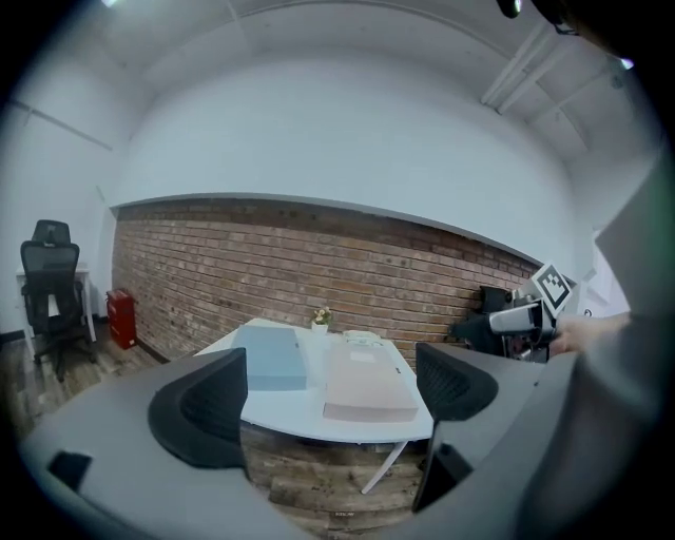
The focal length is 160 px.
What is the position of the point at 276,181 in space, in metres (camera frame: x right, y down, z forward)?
(-0.285, -0.445, 0.715)

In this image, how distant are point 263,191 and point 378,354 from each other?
2.985 ft

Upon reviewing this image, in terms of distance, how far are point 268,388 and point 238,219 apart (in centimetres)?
90.7

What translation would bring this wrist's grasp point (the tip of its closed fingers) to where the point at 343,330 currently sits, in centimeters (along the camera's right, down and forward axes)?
(4.6, 28.7, 75.1)

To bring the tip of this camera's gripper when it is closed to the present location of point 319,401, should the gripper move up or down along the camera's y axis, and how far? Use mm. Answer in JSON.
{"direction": "down", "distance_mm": 307}

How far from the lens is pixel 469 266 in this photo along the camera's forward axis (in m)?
0.837

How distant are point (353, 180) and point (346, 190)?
0.210 ft

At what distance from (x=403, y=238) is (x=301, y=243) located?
22.62 inches

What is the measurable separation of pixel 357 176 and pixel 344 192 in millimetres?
108

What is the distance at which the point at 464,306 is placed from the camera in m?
0.841

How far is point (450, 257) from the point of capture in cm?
84.1

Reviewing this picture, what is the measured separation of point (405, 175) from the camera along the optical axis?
701 millimetres

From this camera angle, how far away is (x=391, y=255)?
85.1cm

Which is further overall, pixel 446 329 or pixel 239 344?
pixel 446 329

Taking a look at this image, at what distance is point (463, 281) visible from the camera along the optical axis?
840mm

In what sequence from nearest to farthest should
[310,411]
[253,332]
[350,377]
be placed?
[310,411]
[350,377]
[253,332]

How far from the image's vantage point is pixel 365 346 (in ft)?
2.168

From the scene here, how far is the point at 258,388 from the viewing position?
1.156ft

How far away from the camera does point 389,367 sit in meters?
0.477

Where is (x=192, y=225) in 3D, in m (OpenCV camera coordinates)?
(-0.988, -0.317, 0.877)

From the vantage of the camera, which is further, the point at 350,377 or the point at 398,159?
the point at 398,159

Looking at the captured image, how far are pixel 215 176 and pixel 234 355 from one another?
108.4cm

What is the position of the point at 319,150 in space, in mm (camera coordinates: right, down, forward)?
(-75, -622, 707)

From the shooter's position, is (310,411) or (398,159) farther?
(398,159)

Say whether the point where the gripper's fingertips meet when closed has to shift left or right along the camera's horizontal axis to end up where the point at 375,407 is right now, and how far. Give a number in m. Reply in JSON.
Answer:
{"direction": "right", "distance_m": 0.092}

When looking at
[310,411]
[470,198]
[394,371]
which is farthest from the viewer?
[470,198]

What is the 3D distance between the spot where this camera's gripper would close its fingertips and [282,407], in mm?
385
